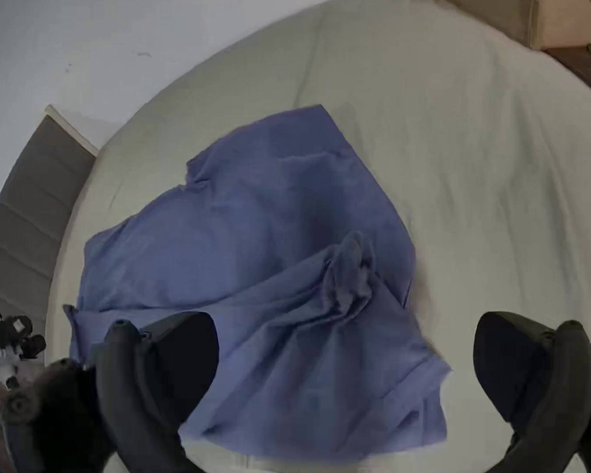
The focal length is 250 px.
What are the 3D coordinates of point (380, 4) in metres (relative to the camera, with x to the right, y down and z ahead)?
(0.175, -0.546, 0.387)

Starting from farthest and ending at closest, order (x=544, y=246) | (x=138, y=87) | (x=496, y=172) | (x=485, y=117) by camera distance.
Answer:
(x=138, y=87), (x=485, y=117), (x=496, y=172), (x=544, y=246)

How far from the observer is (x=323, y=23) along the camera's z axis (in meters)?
0.436

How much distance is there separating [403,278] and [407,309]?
0.93 inches

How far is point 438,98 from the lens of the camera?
8.68 inches

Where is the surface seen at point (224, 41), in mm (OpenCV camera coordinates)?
(-278, -641, 659)

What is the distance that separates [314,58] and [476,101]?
0.293 meters

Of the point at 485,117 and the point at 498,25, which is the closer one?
the point at 485,117

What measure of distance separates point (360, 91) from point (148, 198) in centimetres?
39.6

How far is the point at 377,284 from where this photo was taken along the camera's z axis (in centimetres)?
17.5

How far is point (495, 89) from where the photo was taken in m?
0.189

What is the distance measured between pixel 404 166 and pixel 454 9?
446 millimetres

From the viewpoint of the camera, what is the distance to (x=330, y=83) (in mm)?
310

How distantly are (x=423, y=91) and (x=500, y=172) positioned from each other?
0.467 feet

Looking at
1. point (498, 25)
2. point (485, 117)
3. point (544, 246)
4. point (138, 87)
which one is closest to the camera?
point (544, 246)

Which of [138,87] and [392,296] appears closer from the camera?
[392,296]

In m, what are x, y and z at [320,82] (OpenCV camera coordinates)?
(0.030, -0.227, 0.321)

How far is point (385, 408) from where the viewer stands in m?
0.138

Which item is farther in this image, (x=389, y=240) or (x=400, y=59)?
(x=400, y=59)

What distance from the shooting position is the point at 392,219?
192mm

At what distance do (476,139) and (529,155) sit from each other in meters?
0.057

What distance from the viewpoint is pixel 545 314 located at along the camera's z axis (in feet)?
0.371

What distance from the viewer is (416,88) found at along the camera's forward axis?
0.786 feet
